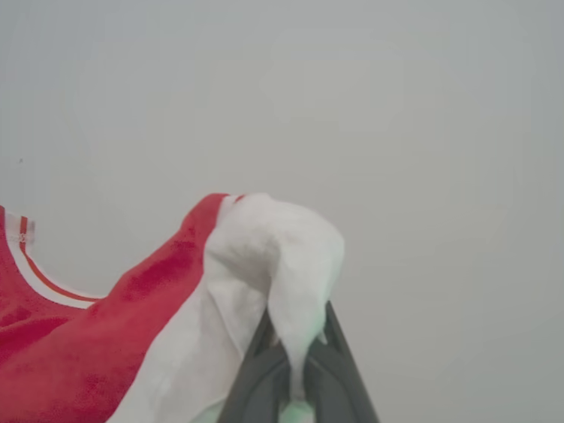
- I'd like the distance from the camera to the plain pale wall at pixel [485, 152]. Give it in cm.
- around 41.2 centimeters
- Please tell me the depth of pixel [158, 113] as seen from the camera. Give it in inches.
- around 19.2 inches
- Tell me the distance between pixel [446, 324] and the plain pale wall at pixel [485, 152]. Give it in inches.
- around 7.9 inches
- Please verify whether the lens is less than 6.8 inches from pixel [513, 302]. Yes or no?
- no
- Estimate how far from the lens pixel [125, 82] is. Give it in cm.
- around 49.3 centimeters
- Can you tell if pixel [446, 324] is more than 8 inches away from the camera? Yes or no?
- yes
